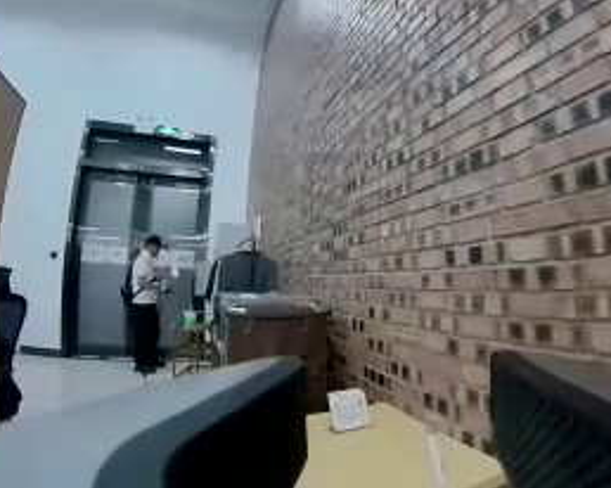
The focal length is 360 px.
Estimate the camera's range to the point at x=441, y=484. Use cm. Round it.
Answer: 66 cm
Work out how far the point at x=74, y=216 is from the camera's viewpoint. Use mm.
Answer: 4716 mm
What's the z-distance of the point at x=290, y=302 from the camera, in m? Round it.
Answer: 1.66 m
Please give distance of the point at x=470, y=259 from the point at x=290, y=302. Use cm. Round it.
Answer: 99 cm
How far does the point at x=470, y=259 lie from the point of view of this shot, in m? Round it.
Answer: 0.83 m
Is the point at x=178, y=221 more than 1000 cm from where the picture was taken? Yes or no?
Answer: no
